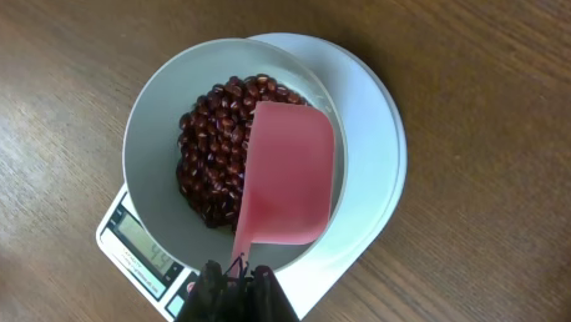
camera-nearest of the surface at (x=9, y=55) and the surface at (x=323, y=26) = The surface at (x=323, y=26).
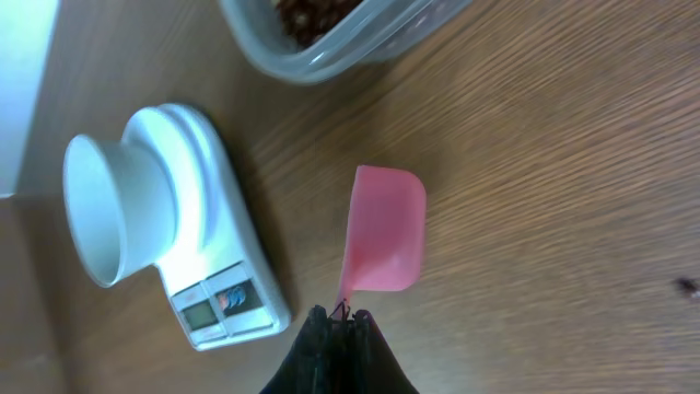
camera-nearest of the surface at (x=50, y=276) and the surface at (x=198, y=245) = The surface at (x=198, y=245).
